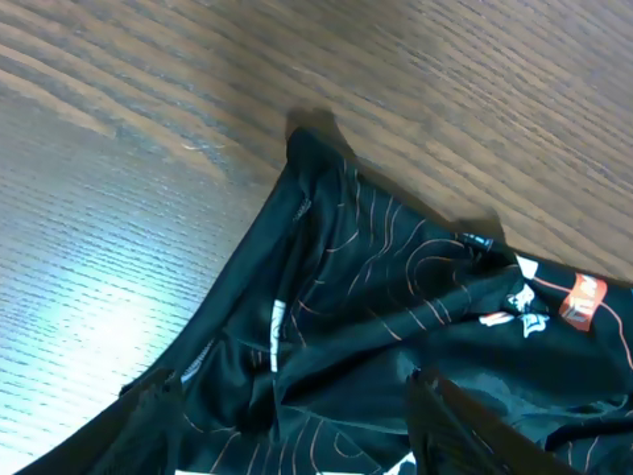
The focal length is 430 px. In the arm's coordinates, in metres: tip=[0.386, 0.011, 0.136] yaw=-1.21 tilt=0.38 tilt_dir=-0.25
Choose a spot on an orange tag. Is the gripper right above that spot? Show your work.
Orange tag: pixel (579, 305)
Spot straight below the gripper: (236, 261)
Offset right in the picture ≈ 0.224 m
Offset up in the picture ≈ -0.036 m
Picture right, in the arm's axes = (cos(yaw), sin(yaw)) = (cos(-1.21), sin(-1.21)) = (0.353, -0.936)
Picture up, in the arm's axes = (-sin(yaw), cos(yaw)) = (0.936, 0.353)
Move = offset right * picture right + offset up * picture up = 0.224 * (0.353, -0.936) + (-0.036) * (0.936, 0.353) = (0.045, -0.222) m
New position = tip + move = (0.386, 0.011) + (0.045, -0.222) = (0.431, -0.211) m
Distance to move = sqrt(0.045^2 + (-0.222)^2) = 0.227 m
Lined up (within 0.02 m)? 0.227 >= 0.02, so no
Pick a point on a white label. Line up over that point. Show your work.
White label: pixel (278, 312)
Spot straight below the gripper: (236, 261)
Offset right in the picture ≈ 0.021 m
Offset up in the picture ≈ -0.026 m
Picture right, in the arm's axes = (cos(yaw), sin(yaw)) = (cos(-1.21), sin(-1.21)) = (0.353, -0.936)
Picture up, in the arm's axes = (-sin(yaw), cos(yaw)) = (0.936, 0.353)
Move = offset right * picture right + offset up * picture up = 0.021 * (0.353, -0.936) + (-0.026) * (0.936, 0.353) = (-0.017, -0.029) m
New position = tip + move = (0.386, 0.011) + (-0.017, -0.029) = (0.369, -0.018) m
Distance to move = sqrt((-0.017)^2 + (-0.029)^2) = 0.034 m
Lined up to begin with (within 0.02 m)? 0.034 >= 0.02, so no
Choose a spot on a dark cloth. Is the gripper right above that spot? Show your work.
Dark cloth: pixel (394, 296)
Spot straight below the gripper: (236, 261)
Offset right in the picture ≈ 0.087 m
Offset up in the picture ≈ -0.020 m
Picture right, in the arm's axes = (cos(yaw), sin(yaw)) = (cos(-1.21), sin(-1.21)) = (0.353, -0.936)
Picture up, in the arm's axes = (-sin(yaw), cos(yaw)) = (0.936, 0.353)
Move = offset right * picture right + offset up * picture up = 0.087 * (0.353, -0.936) + (-0.020) * (0.936, 0.353) = (0.012, -0.088) m
New position = tip + move = (0.386, 0.011) + (0.012, -0.088) = (0.398, -0.077) m
Distance to move = sqrt(0.012^2 + (-0.088)^2) = 0.089 m
Lined up (within 0.02 m)? 0.089 >= 0.02, so no
